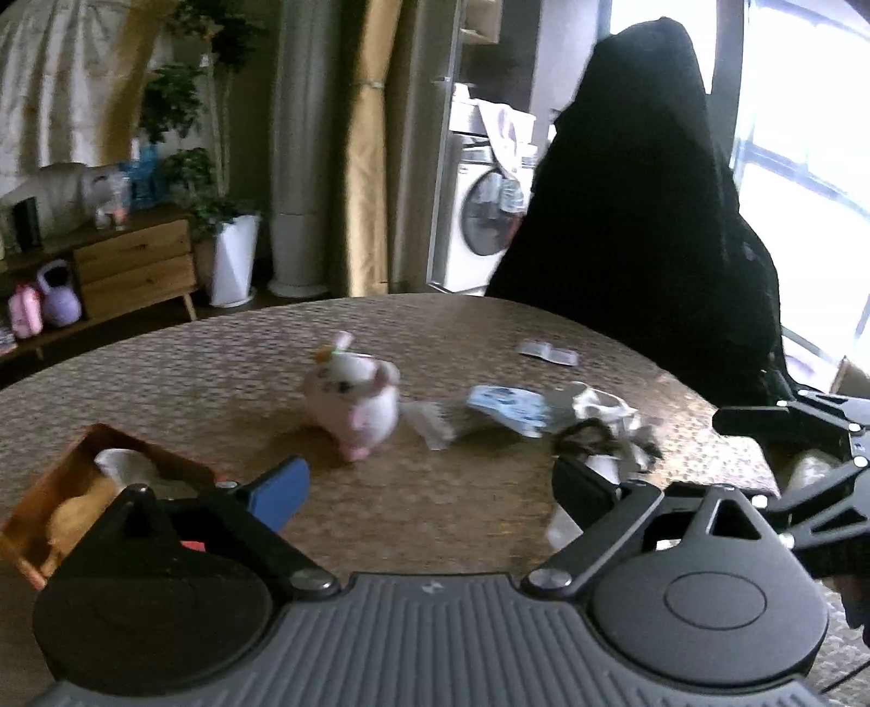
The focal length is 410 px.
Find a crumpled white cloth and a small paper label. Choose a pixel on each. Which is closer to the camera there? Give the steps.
Crumpled white cloth: at (598, 405), depth ~ 47.5 cm
Small paper label: at (546, 351), depth ~ 63.4 cm
Comparison: 47.5 < 63.4
Closer to the camera: crumpled white cloth
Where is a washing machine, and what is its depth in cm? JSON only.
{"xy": [483, 217], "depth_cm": 198.7}
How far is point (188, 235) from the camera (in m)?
1.356
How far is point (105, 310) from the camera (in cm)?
120.7
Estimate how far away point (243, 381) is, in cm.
49.5
